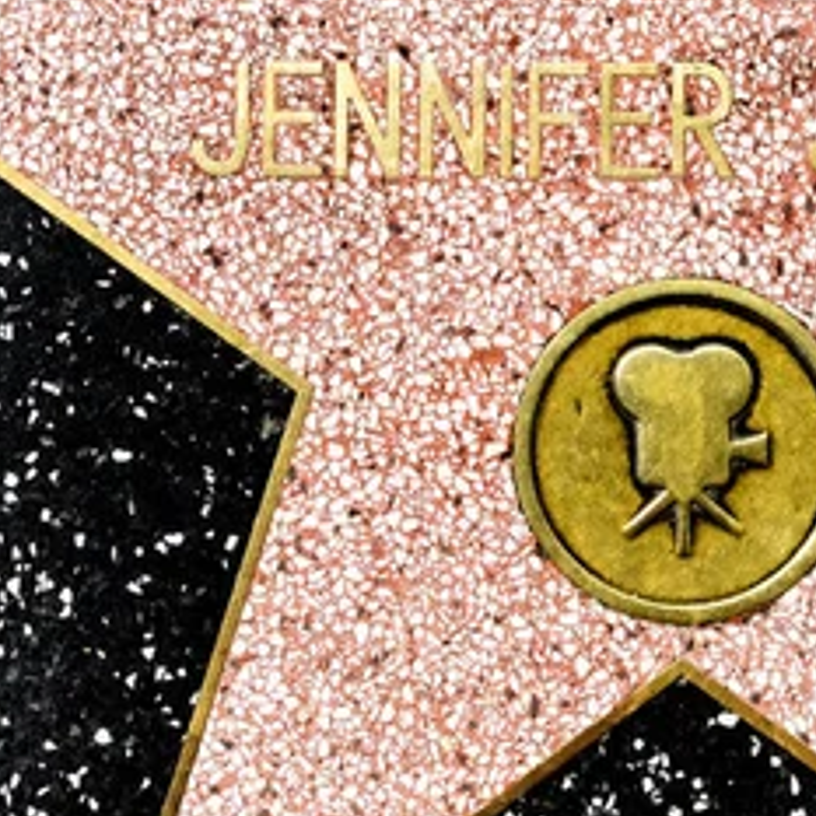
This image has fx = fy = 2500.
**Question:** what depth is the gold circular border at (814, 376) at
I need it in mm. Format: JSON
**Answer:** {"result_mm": 1122}

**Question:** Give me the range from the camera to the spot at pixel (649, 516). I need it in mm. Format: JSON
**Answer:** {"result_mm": 1115}

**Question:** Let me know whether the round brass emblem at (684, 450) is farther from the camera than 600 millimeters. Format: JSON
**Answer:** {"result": true}

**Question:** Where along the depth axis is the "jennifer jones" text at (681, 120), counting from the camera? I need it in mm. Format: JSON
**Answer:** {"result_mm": 1129}

